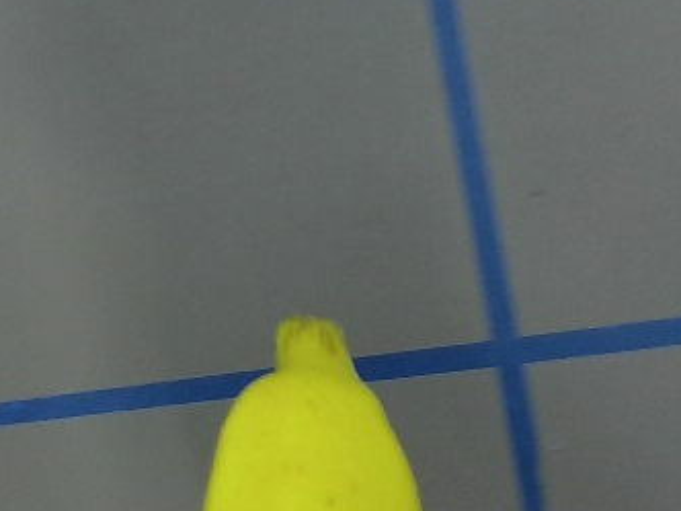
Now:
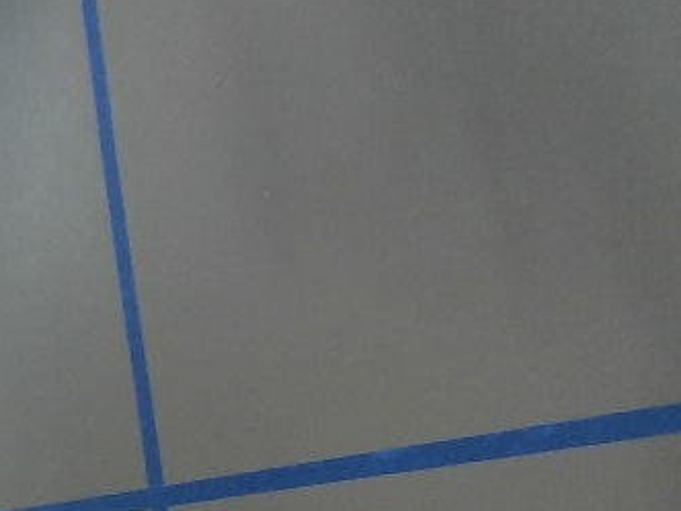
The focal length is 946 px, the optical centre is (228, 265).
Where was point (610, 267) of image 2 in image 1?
[109, 240]
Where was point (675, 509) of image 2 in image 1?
[142, 446]
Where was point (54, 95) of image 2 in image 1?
out of view
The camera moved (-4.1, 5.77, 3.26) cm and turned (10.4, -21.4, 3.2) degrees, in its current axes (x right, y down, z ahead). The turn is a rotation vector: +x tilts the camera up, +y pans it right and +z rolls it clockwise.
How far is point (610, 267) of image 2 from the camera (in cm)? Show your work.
In image 1: (109, 240)
Lens distortion: small
Corrected for the turn = (109, 240) rotated by (-10.4, 21.4, -3.2) degrees = (473, 413)
Disparity in y = 413 - 267 = 146 px
Pixels from centre = 413 - 265 = 148 px
Depth = (focal length * move down - pixels from centre * move ahead) / disparity = (946 * 5.77 - 148 * 3.26) / 146 = (5458.42 - 482.48) / 146 = 4975.94 / 146 = 34.1 cm
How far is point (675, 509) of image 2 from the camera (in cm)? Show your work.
In image 1: (142, 446)
Lens distortion: small
Corrected for the turn = (142, 446) rotated by (-10.4, 21.4, -3.2) degrees = (526, 640)
Disparity in x = 526 - 675 = -149 px
Pixels from centre = 526 - 228 = 298 px
Depth = (focal length * move right - pixels from centre * move ahead) / disparity = (946 * (-4.1) - 298 * 3.26) / (-149) = (-3878.6 - 971.48) / (-149) = -4850.08 / (-149) = 32.6 cm
